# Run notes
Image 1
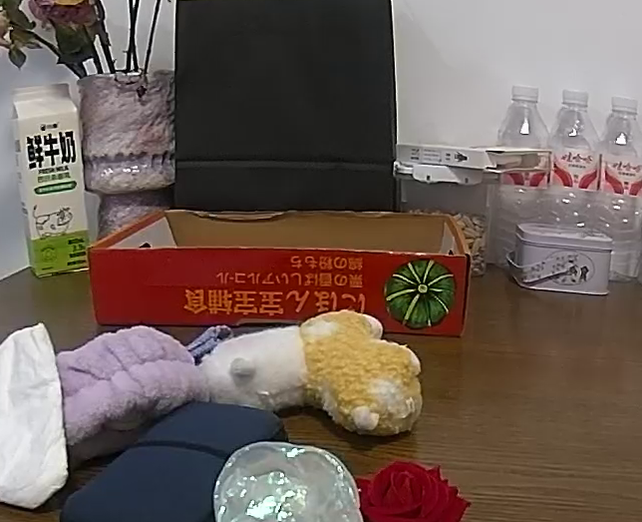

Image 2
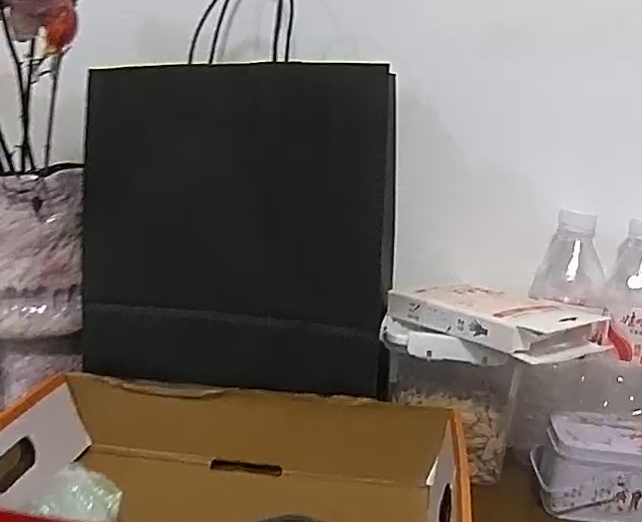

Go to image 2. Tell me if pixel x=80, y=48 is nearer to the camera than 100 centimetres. yes
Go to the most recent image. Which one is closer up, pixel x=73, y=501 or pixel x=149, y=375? Pixel x=73, y=501 is closest.
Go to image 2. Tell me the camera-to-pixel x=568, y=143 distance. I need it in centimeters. Around 61.3 centimetres.
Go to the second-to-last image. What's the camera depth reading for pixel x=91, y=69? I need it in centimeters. It's roughly 88.2 centimetres from the lens.
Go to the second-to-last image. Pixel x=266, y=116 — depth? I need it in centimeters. About 82.6 centimetres.
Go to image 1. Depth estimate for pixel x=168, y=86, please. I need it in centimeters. It's about 85.2 centimetres away.
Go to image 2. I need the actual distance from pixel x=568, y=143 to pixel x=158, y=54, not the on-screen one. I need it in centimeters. About 37.3 centimetres apart.
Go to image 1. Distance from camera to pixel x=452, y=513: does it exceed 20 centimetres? yes
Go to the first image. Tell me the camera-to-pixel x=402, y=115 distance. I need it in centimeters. I'd say 91.2 centimetres.
